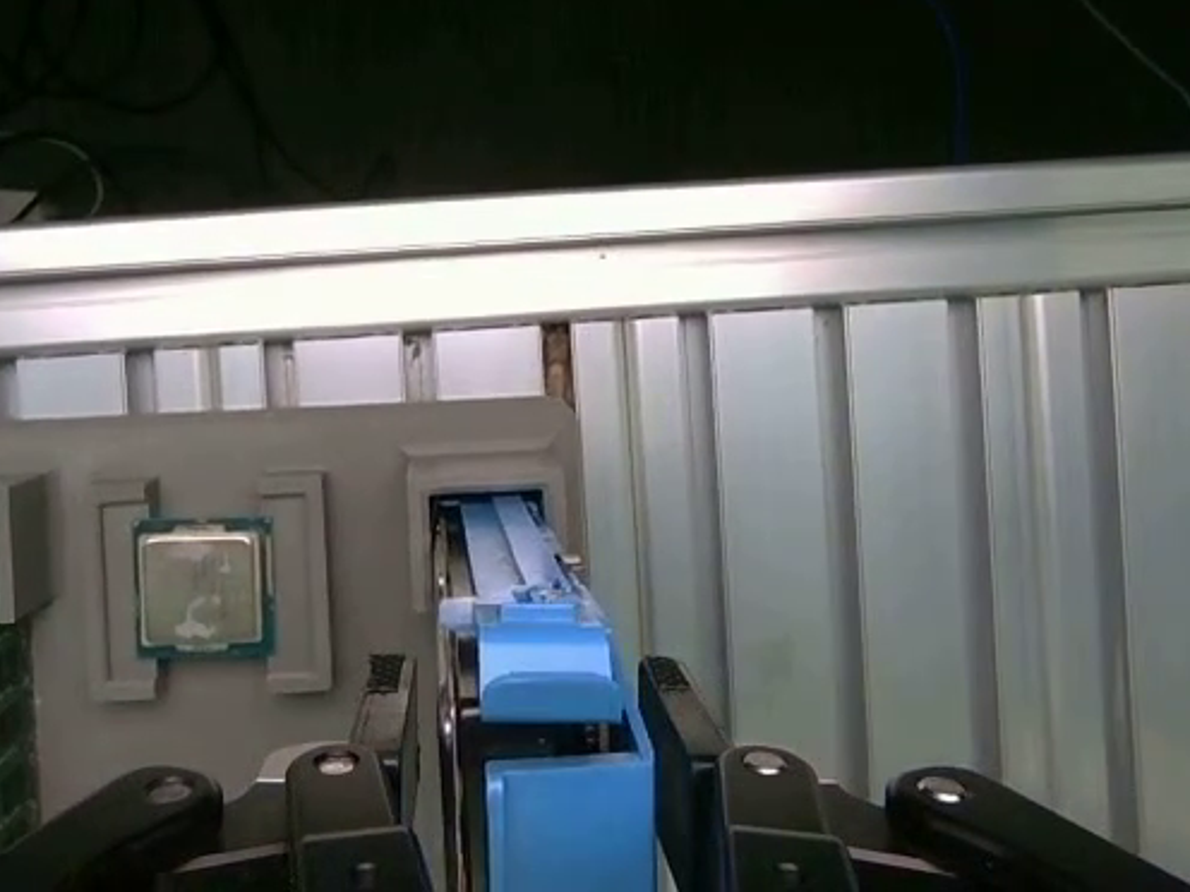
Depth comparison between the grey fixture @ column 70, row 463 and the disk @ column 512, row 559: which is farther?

the grey fixture

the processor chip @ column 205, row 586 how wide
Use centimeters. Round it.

4cm

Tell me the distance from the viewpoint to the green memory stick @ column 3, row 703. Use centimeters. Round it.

24cm

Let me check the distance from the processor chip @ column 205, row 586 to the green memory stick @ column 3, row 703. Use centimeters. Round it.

6cm

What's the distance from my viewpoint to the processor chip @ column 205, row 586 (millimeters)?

250mm

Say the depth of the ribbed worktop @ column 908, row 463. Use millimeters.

274mm

